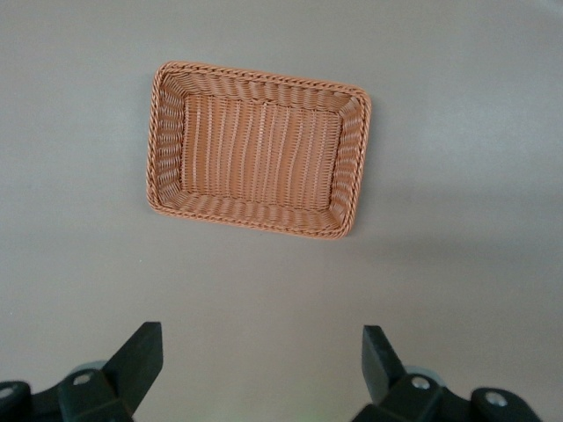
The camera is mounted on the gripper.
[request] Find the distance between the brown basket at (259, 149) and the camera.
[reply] The brown basket at (259, 149) sits about 60.0 centimeters away.
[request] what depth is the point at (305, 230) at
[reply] Approximately 56.2 centimeters.
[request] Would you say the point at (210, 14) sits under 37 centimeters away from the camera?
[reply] no
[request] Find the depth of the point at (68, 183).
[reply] Roughly 62.9 centimeters from the viewpoint.
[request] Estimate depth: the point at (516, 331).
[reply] It's roughly 63.3 centimeters from the lens.
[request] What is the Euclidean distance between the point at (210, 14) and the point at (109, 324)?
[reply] Around 60.7 centimeters.
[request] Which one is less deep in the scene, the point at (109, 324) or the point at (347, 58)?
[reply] Closer: the point at (347, 58)
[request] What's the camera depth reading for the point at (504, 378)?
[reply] Around 64.8 centimeters.
